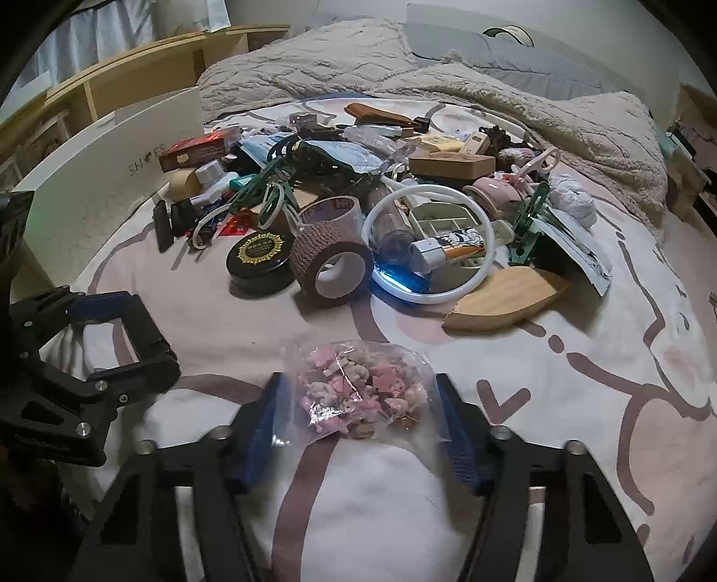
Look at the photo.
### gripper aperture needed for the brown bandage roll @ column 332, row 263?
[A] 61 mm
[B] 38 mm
[B] 38 mm

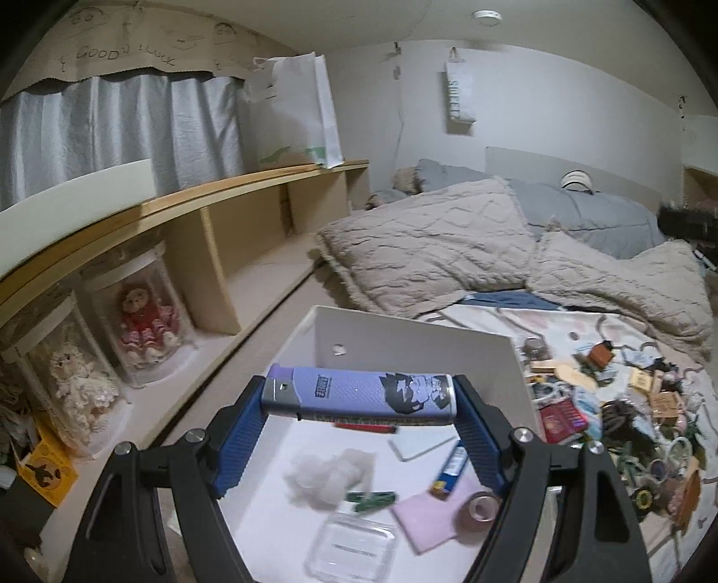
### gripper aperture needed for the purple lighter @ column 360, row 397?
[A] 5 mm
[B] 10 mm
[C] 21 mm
[C] 21 mm

